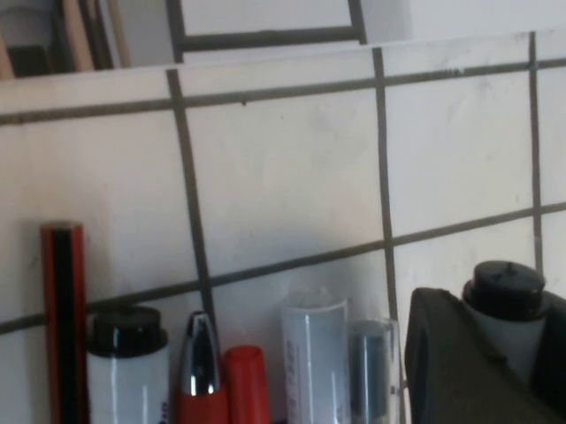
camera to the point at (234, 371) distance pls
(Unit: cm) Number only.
11.1

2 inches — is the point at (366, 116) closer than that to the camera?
No.

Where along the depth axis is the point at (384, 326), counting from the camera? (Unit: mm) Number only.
125

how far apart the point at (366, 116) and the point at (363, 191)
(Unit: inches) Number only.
0.7

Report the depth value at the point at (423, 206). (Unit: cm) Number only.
13.2

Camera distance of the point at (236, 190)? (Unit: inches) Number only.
4.5

